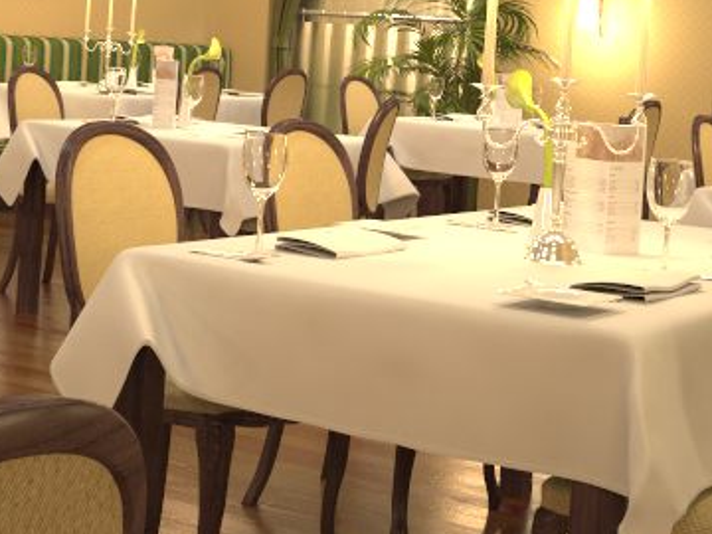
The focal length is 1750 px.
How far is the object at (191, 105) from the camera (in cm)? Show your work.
Edge pixels: (195, 72), (189, 131)
True size ≈ 22.6 cm
Size in pixels = sqrt((195 - 189)^2 + (131 - 72)^2) = 59 px
Distance = focal length * true size / size in pixels = 1750 * 22.6 / 59 = 670.3 cm
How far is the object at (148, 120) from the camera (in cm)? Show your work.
Edge pixels: (112, 117), (177, 123)
True size ≈ 26.9 cm
Size in pixels = sqrt((177 - 112)^2 + (123 - 117)^2) = 65 px
Distance = focal length * true size / size in pixels = 1750 * 26.9 / 65 = 724.2 cm
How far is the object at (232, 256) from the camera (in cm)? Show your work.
Edge pixels: (188, 253), (271, 258)
True size ≈ 15.3 cm
Size in pixels = sqrt((271 - 188)^2 + (258 - 253)^2) = 83 px
Distance = focal length * true size / size in pixels = 1750 * 15.3 / 83 = 322.6 cm
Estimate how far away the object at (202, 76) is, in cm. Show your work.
Edge pixels: (212, 38), (205, 119)
True size ≈ 33.0 cm
Size in pixels = sqrt((212 - 205)^2 + (119 - 38)^2) = 81 px
Distance = focal length * true size / size in pixels = 1750 * 33.0 / 81 = 713.0 cm
